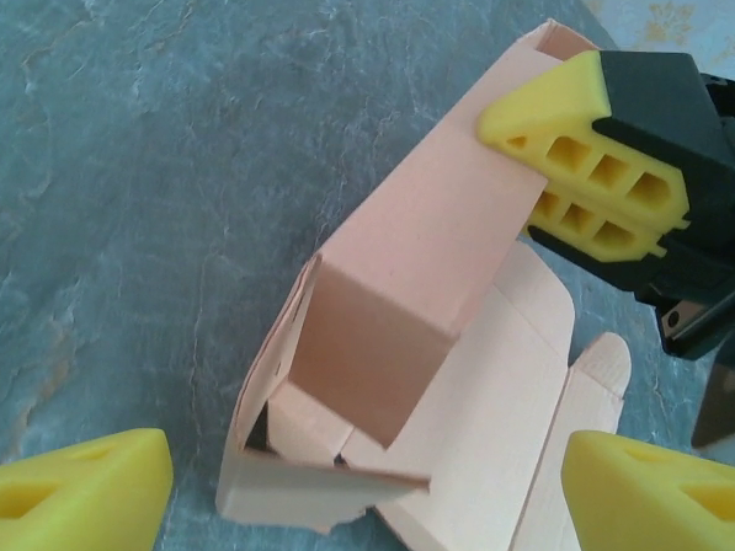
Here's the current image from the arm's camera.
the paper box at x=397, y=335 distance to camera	113 millimetres
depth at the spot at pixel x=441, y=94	328 millimetres
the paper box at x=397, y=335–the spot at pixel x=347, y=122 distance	186 millimetres
